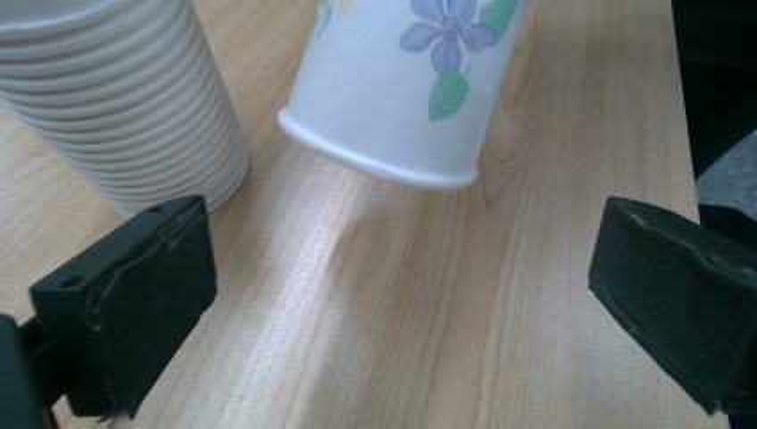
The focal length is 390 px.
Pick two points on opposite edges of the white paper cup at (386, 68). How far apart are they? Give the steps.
True size ≈ 5.5 cm
Opposite edges: (309, 45), (493, 101)
Size in pixels = √((493 - 309)² + (101 - 45)²) = 192 px
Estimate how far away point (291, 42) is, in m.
0.258
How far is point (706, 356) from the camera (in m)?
0.062
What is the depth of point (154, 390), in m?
0.145
